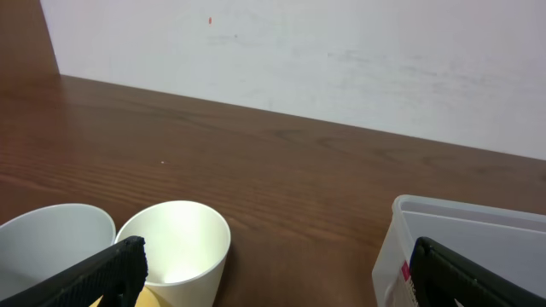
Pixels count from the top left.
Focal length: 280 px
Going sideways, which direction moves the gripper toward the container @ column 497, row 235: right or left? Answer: Right
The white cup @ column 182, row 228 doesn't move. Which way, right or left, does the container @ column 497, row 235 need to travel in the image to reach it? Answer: Left
